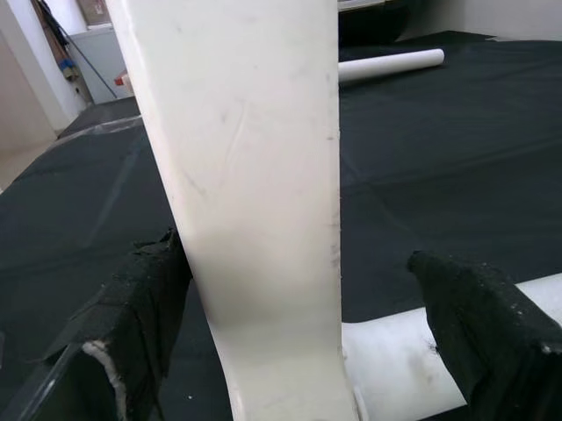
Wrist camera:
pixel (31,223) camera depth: 32.9 cm
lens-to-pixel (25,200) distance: 37.5 cm
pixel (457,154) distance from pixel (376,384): 24.1 cm
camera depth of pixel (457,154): 30.8 cm
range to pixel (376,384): 13.1 cm
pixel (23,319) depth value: 21.8 cm
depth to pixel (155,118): 7.0 cm
